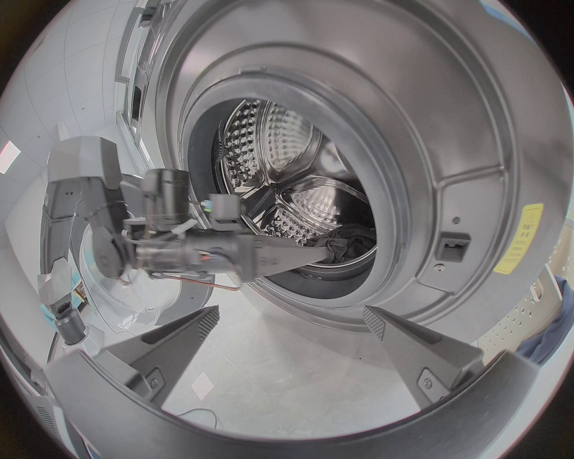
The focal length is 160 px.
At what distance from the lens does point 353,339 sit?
0.242 meters

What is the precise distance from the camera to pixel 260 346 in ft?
1.573

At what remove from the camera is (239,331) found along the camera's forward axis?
553 mm

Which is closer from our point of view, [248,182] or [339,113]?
[339,113]

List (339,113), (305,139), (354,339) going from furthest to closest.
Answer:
(305,139) → (354,339) → (339,113)

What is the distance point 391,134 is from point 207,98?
0.472 feet

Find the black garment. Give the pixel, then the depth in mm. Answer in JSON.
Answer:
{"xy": [353, 242], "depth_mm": 322}

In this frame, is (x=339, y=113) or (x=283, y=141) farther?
(x=283, y=141)

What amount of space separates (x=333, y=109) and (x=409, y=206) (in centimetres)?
7.1

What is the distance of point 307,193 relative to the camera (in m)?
0.484

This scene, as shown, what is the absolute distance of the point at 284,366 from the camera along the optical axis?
39.6 cm

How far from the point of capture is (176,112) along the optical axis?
13.8 centimetres

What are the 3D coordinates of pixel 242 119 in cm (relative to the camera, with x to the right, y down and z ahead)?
(-12.4, -30.5, 36.8)

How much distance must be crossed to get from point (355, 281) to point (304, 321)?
0.617ft

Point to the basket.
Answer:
(526, 317)

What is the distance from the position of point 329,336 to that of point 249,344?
1.203ft

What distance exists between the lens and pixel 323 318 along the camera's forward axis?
0.856ft

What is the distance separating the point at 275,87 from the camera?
0.073m

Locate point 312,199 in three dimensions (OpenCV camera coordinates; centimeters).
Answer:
(8.1, -9.3, 48.3)
